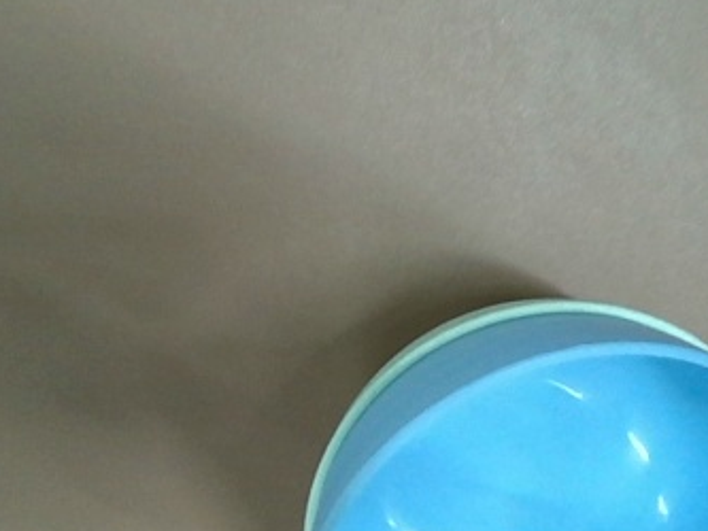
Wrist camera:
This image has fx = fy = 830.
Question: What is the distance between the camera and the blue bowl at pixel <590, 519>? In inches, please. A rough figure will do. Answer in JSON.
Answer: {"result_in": 10}

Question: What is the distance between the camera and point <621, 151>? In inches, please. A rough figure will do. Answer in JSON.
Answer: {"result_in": 10}

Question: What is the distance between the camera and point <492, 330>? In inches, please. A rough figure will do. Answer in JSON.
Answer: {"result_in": 8}

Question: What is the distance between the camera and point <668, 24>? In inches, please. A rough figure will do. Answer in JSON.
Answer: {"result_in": 10}

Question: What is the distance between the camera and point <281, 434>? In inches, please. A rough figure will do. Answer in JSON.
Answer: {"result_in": 11}

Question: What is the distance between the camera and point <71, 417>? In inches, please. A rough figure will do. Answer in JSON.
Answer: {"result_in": 10}

